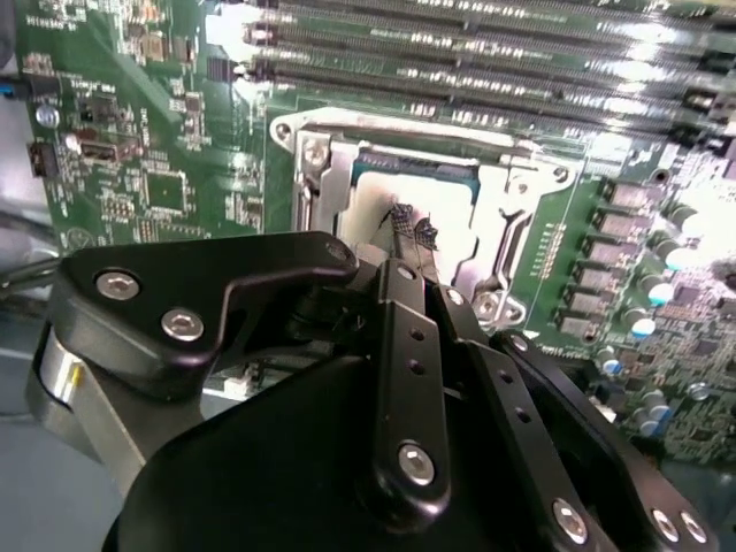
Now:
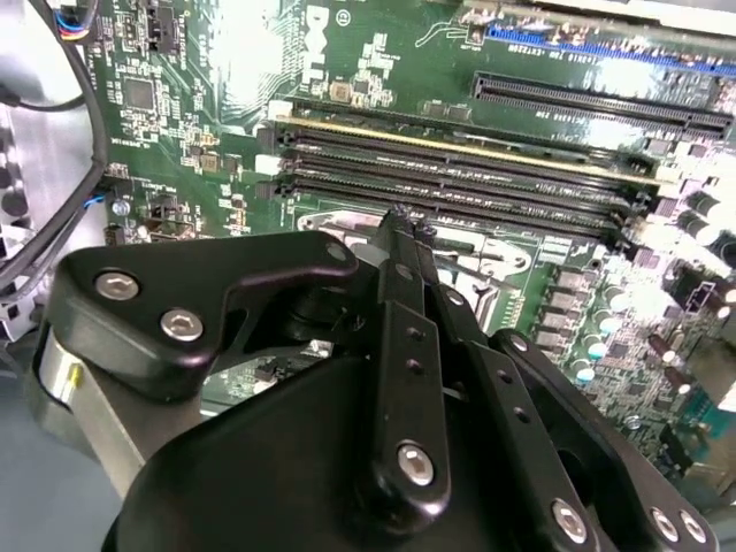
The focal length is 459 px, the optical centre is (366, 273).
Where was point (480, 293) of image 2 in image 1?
[508, 219]
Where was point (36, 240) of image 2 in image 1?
out of view
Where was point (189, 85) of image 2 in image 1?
out of view
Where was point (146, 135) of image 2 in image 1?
[70, 10]
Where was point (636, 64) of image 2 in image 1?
out of view
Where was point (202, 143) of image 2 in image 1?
[143, 19]
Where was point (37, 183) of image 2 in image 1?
out of view
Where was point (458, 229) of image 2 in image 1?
[479, 129]
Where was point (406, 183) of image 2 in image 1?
[411, 63]
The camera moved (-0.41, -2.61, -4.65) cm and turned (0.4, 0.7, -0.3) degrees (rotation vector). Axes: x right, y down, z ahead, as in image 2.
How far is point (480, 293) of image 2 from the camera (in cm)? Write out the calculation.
Match in image 1: (508, 219)
Lens distortion: small
Without the rotation = (508, 219) rotated by (-0.4, -0.7, 0.3) degrees = (502, 223)
Parallax in y = 223 - 293 = -70 px
Pixels from centre = 223 - 273 = -50 px
Depth = (focal length · move down - pixels from centre · move ahead) / parallax = (459 · (-2.61) - (-50) · (-4.65)) / (-70) = (-1197.99 - 232.5) / (-70) = -1430.49 / (-70) = 20.4 cm
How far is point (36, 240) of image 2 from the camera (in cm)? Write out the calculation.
Match in image 1: out of view, so can't triangulate
Depth by eye ≈ 16.9 cm
